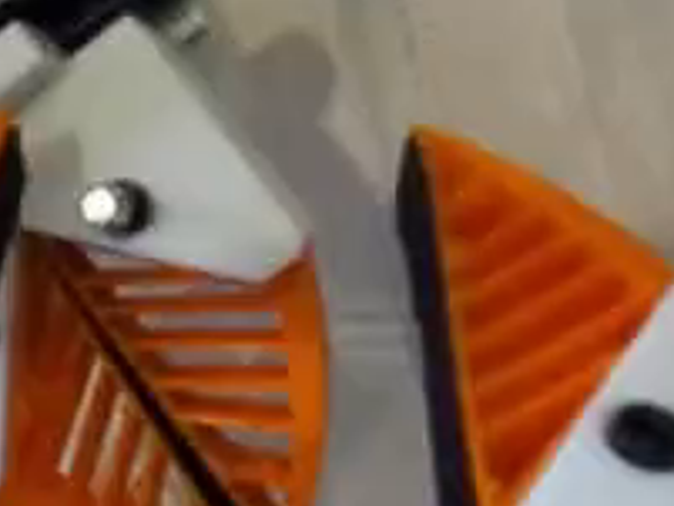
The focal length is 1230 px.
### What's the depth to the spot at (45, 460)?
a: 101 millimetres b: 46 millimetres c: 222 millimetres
c

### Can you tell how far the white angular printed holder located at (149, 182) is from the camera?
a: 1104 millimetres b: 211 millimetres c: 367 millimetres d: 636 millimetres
b

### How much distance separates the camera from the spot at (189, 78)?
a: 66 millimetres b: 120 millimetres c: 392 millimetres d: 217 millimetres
d

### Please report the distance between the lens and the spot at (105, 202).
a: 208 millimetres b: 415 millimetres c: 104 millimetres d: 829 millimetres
a

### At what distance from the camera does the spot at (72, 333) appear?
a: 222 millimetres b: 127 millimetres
a

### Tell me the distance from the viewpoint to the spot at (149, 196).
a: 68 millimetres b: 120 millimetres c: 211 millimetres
c

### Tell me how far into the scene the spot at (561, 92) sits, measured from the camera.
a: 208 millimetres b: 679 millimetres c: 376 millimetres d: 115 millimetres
c

